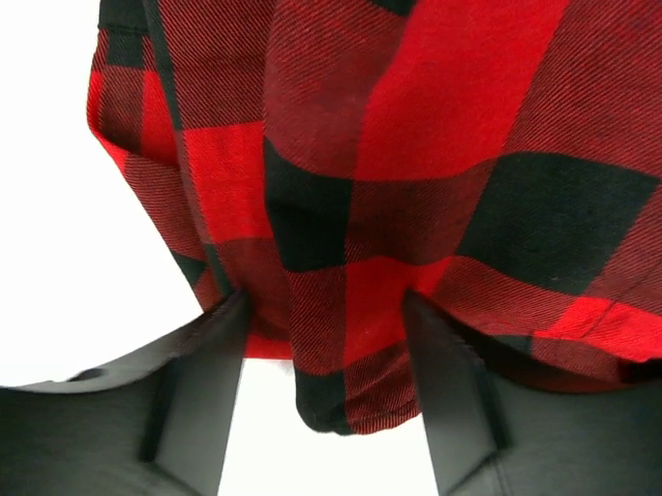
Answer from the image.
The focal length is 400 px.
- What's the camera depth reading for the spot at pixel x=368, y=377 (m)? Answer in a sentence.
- Looking through the camera, the spot at pixel x=368, y=377 is about 0.141 m away.
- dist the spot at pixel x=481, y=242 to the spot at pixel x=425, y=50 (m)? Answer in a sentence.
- As the crow flies, the spot at pixel x=481, y=242 to the spot at pixel x=425, y=50 is 0.060 m.
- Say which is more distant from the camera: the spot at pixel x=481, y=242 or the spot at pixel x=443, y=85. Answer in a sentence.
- Of the spot at pixel x=481, y=242 and the spot at pixel x=443, y=85, the more remote from the camera is the spot at pixel x=481, y=242.
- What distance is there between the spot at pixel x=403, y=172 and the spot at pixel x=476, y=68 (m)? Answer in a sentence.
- From the spot at pixel x=403, y=172 to the spot at pixel x=476, y=68 it is 0.031 m.
